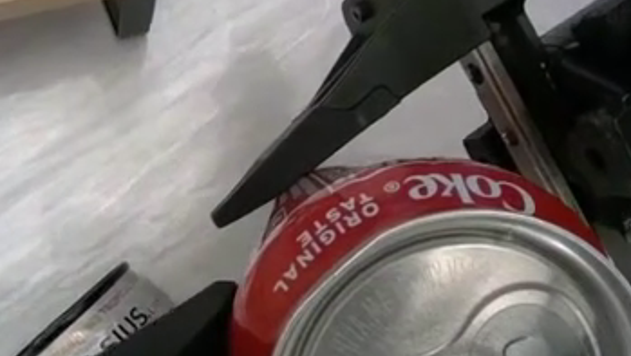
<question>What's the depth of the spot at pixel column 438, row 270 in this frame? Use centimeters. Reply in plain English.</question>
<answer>Roughly 7.9 cm.</answer>
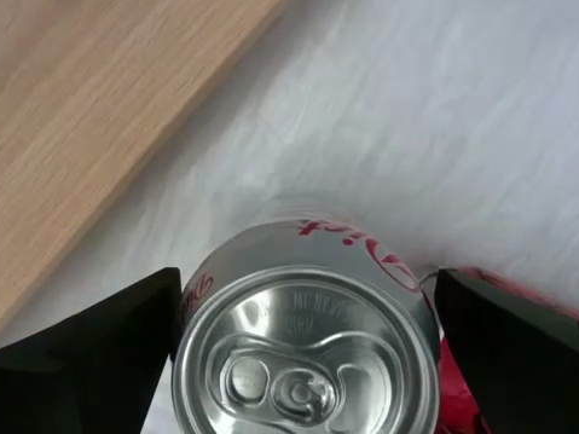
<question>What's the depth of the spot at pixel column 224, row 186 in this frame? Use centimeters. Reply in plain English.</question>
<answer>Roughly 19.8 cm.</answer>
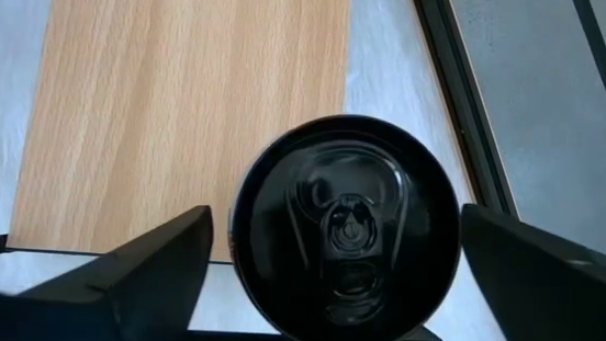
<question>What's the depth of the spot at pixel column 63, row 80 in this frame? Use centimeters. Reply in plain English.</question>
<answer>Roughly 22.0 cm.</answer>
